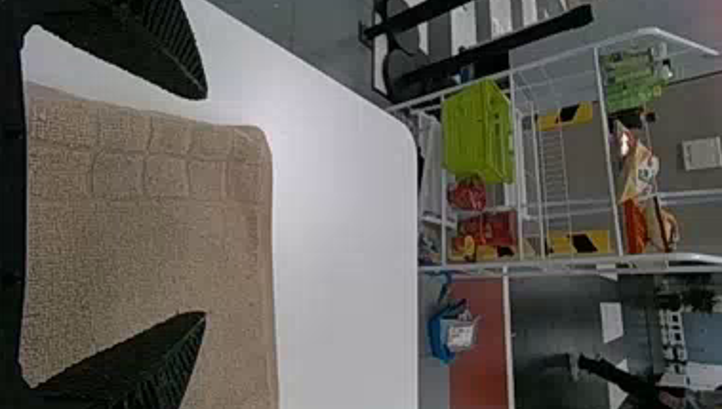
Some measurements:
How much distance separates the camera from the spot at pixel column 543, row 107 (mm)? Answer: 2068 mm
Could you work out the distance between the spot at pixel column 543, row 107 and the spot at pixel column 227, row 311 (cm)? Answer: 212.6 cm
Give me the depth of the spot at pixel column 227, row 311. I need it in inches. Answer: 11.6 in
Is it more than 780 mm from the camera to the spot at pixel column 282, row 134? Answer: nope
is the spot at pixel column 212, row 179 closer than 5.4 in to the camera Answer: nope
